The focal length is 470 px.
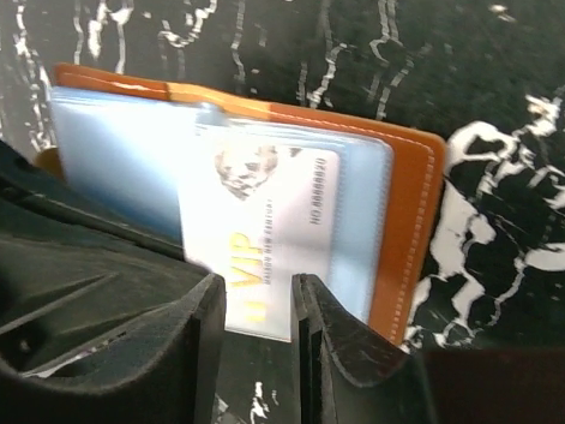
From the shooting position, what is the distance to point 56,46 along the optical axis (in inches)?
11.64

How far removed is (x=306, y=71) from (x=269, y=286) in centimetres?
7.9

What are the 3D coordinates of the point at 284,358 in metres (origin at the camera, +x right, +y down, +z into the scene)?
(0.001, 0.071, 0.227)

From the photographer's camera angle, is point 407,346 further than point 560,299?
Yes

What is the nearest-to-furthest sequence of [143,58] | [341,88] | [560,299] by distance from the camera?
[560,299] → [341,88] → [143,58]

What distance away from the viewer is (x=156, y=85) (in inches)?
6.79

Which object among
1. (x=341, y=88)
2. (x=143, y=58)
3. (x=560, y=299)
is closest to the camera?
(x=560, y=299)

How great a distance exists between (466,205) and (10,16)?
0.34 metres

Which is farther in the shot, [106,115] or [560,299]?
[106,115]

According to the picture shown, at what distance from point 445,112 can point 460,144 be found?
0.01 metres

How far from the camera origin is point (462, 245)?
14.4cm

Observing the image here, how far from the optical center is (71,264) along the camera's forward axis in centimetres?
16.3

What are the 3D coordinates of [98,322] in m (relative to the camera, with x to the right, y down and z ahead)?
(-0.071, 0.043, 0.180)

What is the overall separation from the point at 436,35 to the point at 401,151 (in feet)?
0.11

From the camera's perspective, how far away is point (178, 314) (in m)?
0.10

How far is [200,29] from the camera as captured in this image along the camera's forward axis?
197 millimetres

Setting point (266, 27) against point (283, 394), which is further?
point (283, 394)

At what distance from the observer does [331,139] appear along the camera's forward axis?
0.14 metres

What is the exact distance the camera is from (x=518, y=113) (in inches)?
4.79

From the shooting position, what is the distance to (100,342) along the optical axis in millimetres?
178

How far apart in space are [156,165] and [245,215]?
0.121 ft

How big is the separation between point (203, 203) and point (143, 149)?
0.03 meters

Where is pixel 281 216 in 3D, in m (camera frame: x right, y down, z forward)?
(0.000, 0.002, 0.162)
